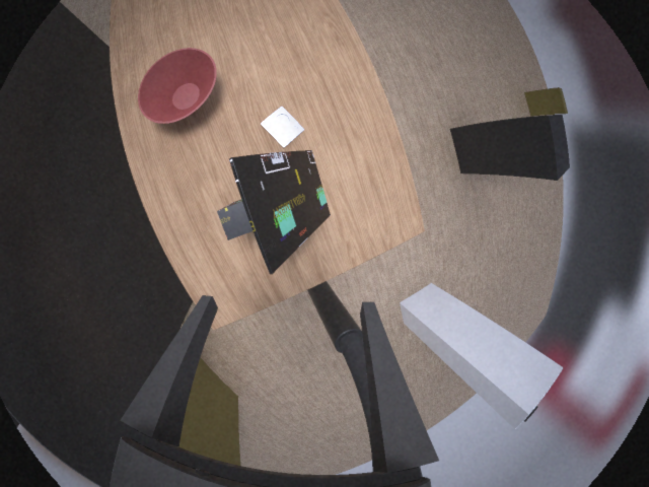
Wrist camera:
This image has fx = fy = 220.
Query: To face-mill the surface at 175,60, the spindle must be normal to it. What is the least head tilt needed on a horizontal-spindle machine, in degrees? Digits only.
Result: 32
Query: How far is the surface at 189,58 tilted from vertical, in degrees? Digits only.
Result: 32
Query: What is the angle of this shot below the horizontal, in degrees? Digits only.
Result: 69
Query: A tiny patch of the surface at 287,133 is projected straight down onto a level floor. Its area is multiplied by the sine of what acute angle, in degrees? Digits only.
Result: 89
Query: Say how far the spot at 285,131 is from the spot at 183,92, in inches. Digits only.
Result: 9.9
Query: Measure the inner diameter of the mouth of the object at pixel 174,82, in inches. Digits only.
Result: 6.2
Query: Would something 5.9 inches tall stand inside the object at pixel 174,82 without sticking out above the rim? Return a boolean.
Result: false
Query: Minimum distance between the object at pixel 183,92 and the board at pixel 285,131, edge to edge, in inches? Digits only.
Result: 4.8
